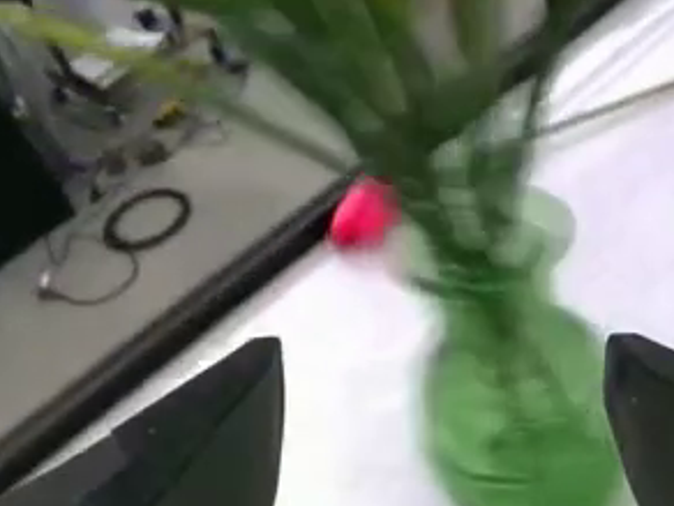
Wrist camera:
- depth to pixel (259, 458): 9 centimeters
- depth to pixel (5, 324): 207 centimeters
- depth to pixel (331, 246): 47 centimeters
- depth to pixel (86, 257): 223 centimeters
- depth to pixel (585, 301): 38 centimeters
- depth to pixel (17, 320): 208 centimeters
